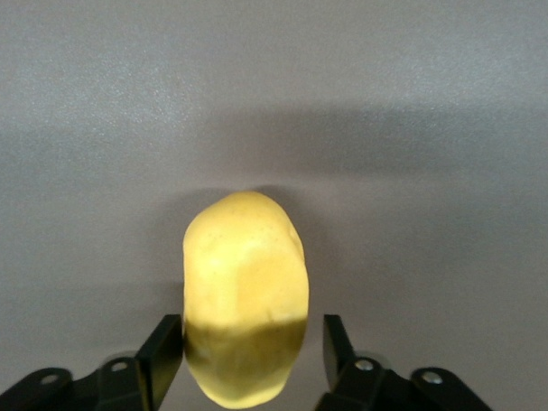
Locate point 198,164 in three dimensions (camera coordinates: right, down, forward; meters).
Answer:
(-0.035, -0.019, 0.161)

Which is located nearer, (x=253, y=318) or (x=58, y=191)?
(x=253, y=318)

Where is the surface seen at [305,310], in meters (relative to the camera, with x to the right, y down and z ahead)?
(0.013, 0.044, 0.145)

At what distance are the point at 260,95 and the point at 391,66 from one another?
0.195 feet

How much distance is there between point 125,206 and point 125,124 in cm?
3.7

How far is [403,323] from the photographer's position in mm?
185

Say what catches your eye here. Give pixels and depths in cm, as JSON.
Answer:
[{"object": "potato", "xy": [245, 299], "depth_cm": 13.3}]

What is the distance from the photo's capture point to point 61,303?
0.17 m

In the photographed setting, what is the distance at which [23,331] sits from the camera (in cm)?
17.5

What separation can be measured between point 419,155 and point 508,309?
10.1 centimetres

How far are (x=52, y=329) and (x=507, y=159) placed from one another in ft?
0.79

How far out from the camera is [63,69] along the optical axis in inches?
5.86

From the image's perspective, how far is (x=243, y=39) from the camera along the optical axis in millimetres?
150

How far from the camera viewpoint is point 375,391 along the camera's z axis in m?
0.10

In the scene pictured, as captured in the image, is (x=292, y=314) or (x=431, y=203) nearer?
(x=292, y=314)

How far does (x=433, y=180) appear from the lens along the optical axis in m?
0.17

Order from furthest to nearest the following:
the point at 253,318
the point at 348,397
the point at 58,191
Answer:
the point at 58,191 → the point at 253,318 → the point at 348,397

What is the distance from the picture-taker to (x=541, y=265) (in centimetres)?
18.1
